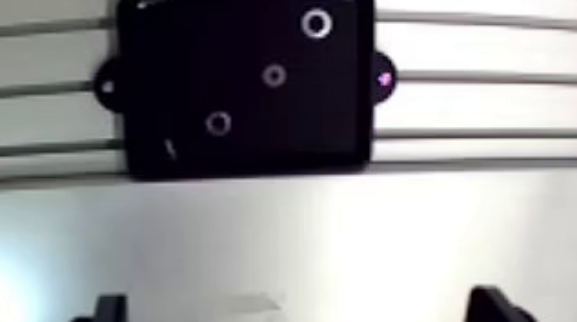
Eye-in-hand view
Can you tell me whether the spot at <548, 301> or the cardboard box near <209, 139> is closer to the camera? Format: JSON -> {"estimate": null}
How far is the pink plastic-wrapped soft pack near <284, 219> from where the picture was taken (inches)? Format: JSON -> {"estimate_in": null}
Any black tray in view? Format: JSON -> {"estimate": true}
